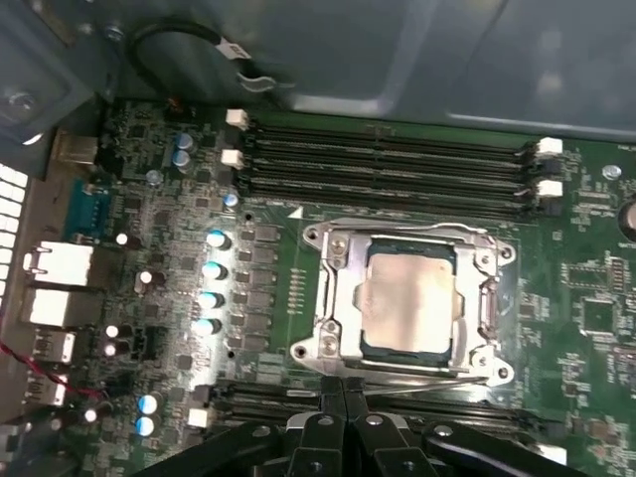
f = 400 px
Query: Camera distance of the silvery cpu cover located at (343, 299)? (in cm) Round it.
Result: 18
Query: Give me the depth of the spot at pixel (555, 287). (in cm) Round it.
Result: 19
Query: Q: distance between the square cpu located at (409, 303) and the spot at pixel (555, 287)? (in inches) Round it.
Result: 3
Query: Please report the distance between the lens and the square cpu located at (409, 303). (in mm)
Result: 179
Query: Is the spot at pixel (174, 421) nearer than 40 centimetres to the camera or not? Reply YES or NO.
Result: YES
